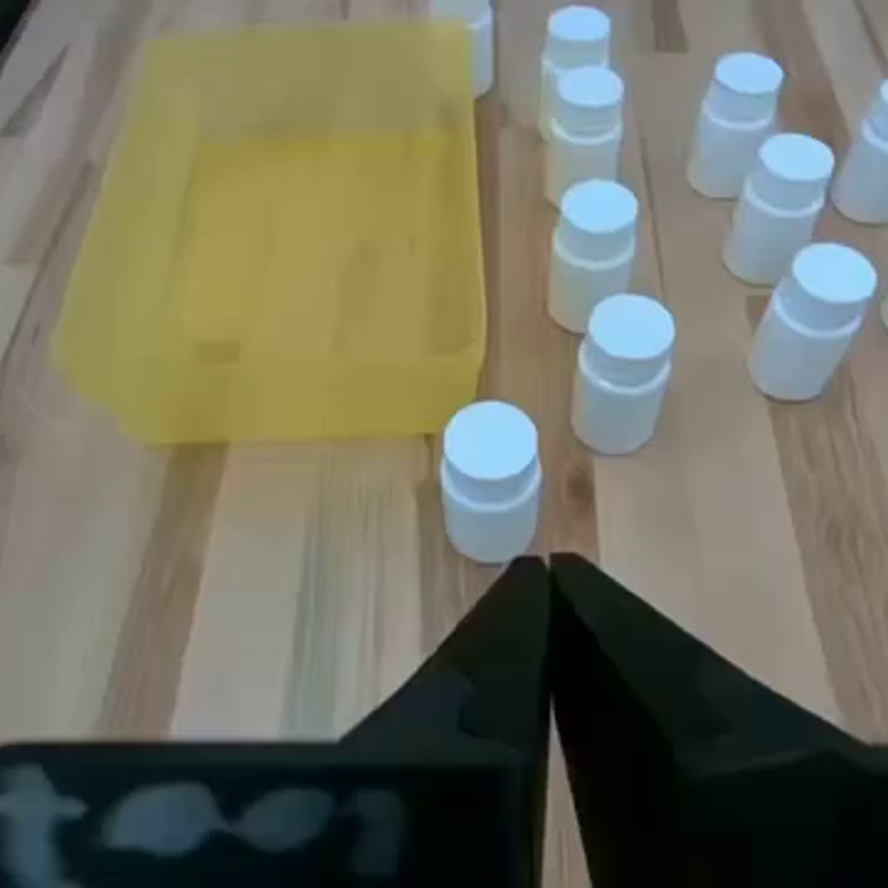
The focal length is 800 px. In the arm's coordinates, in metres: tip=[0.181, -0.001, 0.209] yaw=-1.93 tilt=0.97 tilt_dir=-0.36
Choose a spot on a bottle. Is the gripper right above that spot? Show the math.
Bottle: pixel (817, 304)
Spot straight below the gripper: (516, 855)
Gap right in the image: about 0.132 m
Gap up in the image: about 0.200 m
Image right, in the arm's axes = (cos(yaw), sin(yaw)) = (cos(-1.93), sin(-1.93)) = (-0.352, -0.936)
Image up, in the arm's axes = (-sin(yaw), cos(yaw)) = (0.936, -0.352)
Move = gap right * image right + gap up * image up = 0.132 * (-0.352, -0.936) + 0.200 * (0.936, -0.352) = (0.141, -0.194) m
New position = tip + move = (0.181, -0.001) + (0.141, -0.194) = (0.322, -0.195) m
Length of the move = sqrt(0.141^2 + (-0.194)^2) = 0.240 m
Lined up (within 0.02 m)? 0.240 >= 0.02, so no
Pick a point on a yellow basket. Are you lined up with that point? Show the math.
Yellow basket: pixel (275, 312)
Spot straight below the gripper: (516, 855)
Gap right in the image: about -0.123 m
Gap up in the image: about 0.262 m
Image right, in the arm's axes = (cos(yaw), sin(yaw)) = (cos(-1.93), sin(-1.93)) = (-0.352, -0.936)
Image up, in the arm's axes = (-sin(yaw), cos(yaw)) = (0.936, -0.352)
Move = gap right * image right + gap up * image up = -0.123 * (-0.352, -0.936) + 0.262 * (0.936, -0.352) = (0.289, 0.023) m
New position = tip + move = (0.181, -0.001) + (0.289, 0.023) = (0.470, 0.022) m
Length of the move = sqrt(0.289^2 + 0.023^2) = 0.290 m
Lined up (within 0.02 m)? 0.290 >= 0.02, so no
